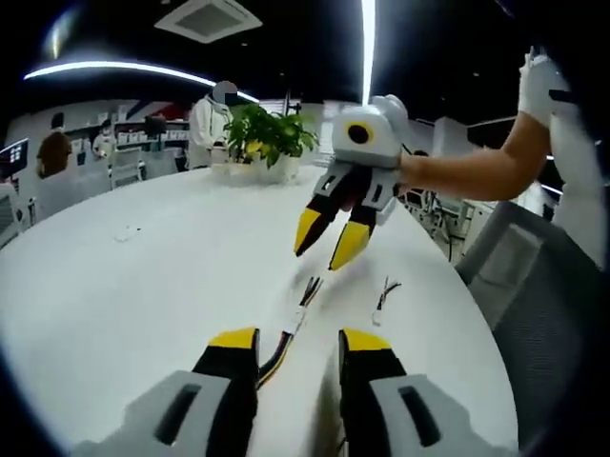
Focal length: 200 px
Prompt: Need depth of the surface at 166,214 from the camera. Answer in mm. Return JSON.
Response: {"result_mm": 381}

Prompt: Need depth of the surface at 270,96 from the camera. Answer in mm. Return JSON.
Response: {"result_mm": 4662}

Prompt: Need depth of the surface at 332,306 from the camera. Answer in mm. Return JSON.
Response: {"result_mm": 200}

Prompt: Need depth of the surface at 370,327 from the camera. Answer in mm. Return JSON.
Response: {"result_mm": 174}

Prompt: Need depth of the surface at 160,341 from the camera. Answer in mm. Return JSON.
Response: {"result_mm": 123}

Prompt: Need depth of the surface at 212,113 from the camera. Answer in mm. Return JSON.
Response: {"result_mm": 1292}

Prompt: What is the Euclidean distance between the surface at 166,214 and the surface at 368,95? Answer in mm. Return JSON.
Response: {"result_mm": 5118}

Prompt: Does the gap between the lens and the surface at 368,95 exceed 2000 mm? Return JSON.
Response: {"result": true}

